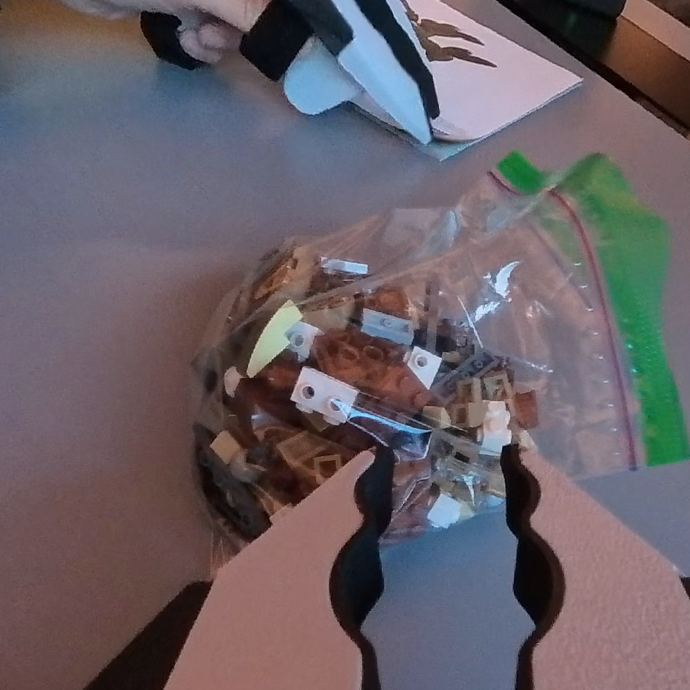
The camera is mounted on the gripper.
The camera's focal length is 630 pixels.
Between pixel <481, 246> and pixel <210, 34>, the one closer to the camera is pixel <481, 246>.
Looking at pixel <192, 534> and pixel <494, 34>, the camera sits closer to pixel <192, 534>.
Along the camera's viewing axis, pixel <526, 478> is 0.114 m out.
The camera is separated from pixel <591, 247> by 0.182 m.
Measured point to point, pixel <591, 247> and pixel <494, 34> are 0.390 m apart.
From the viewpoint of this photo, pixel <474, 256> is 0.193 m away.
